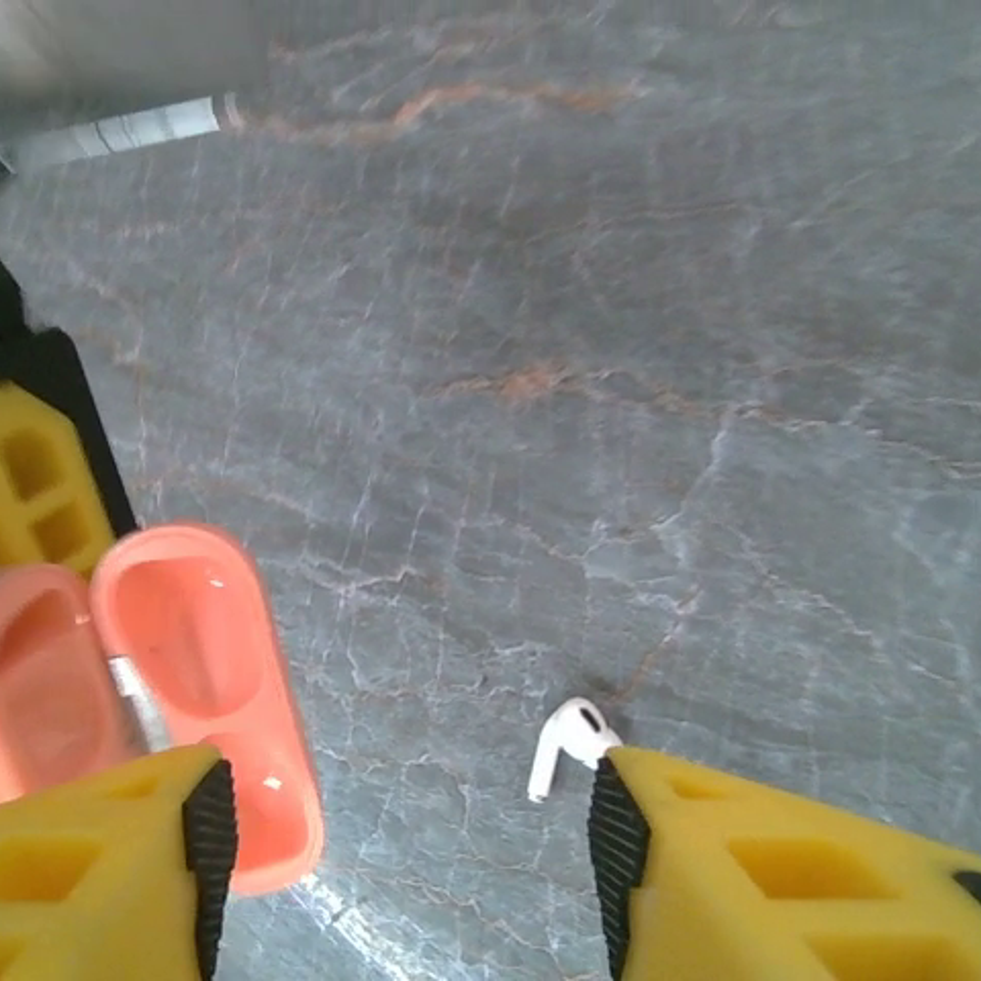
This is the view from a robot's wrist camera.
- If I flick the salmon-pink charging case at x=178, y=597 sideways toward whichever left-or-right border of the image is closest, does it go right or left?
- left
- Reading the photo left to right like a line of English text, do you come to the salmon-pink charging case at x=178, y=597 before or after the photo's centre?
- before
